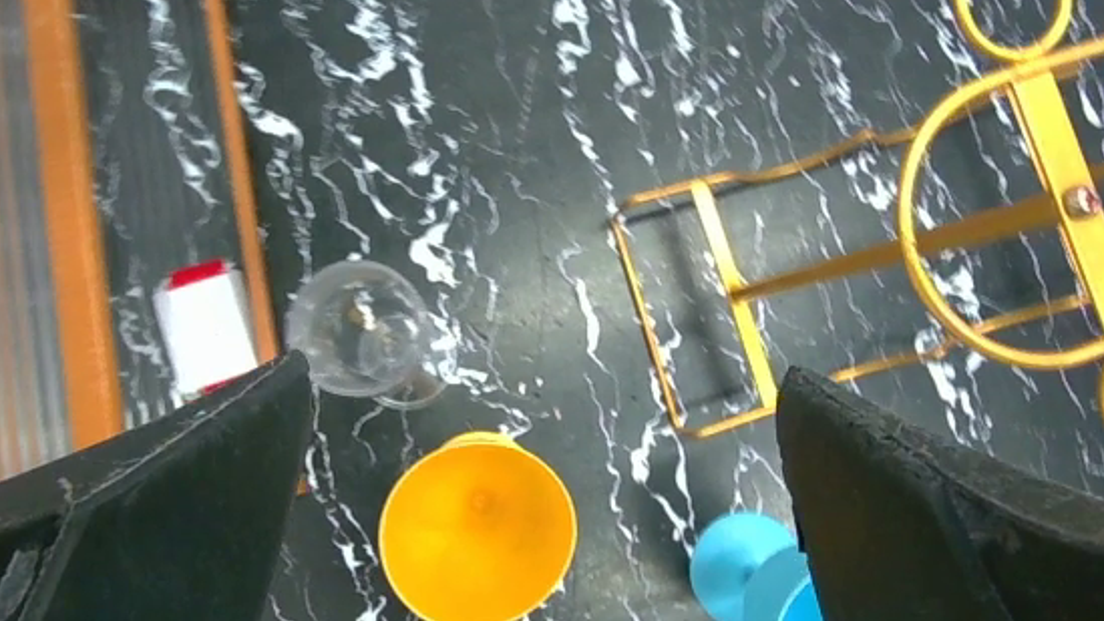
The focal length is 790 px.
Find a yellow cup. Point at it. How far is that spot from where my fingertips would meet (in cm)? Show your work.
Where the fingertips would meet: at (538, 377), depth ≈ 14.9 cm
Yellow cup: at (479, 517), depth ≈ 39.1 cm
Ahead = object depth - fingertip depth = 39.1 - 14.9 = 24.2 cm
Right of the fingertips ≈ -3.2 cm
Down from the fingertips ≈ 10.0 cm
Distance = sqrt(ahead^2 + right^2 + down^2) = sqrt(24.2^2 + (-3.2)^2 + 10.0^2) = 26.4 cm
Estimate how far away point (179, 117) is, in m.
0.525
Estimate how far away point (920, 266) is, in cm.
20.3
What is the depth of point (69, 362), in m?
0.345
